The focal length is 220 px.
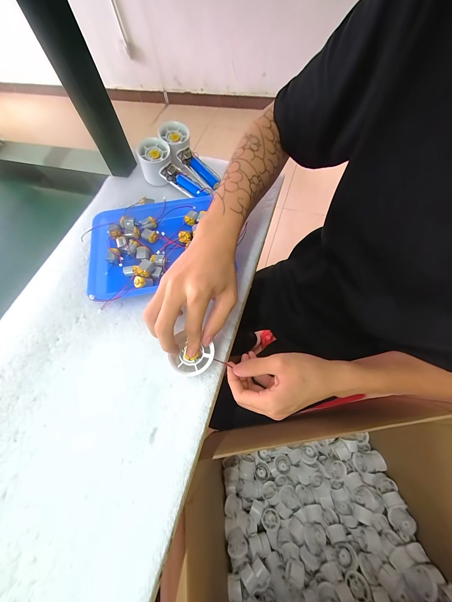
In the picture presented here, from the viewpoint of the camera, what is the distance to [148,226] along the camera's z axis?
0.38 metres

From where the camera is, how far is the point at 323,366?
26.3cm

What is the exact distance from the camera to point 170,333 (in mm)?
239

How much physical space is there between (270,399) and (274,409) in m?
0.01

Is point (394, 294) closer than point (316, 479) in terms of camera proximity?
Yes

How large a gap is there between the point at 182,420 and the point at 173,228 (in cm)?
32.1

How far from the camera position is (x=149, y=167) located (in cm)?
41.1

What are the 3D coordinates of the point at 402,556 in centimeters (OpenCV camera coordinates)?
(45.8, 66.4, 57.3)

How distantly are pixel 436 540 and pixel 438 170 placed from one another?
856 millimetres

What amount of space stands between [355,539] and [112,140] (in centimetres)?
120.5

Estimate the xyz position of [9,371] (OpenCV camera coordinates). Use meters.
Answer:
(-0.292, 0.096, 0.295)

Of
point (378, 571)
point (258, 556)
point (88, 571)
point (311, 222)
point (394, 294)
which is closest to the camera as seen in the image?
point (88, 571)

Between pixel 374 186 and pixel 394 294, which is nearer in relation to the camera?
pixel 374 186

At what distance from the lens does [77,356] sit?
0.30m

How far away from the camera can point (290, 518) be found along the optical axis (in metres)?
0.71

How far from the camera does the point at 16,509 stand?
0.760 feet

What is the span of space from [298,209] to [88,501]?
1460mm

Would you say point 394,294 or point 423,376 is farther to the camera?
point 394,294

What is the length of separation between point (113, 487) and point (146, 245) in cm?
33.4

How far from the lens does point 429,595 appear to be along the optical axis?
0.51m

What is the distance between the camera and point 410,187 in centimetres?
27.4

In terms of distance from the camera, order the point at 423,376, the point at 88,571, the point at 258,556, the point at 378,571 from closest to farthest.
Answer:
the point at 88,571 < the point at 423,376 < the point at 378,571 < the point at 258,556

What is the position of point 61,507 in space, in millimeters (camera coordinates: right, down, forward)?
(-177, 223, 233)
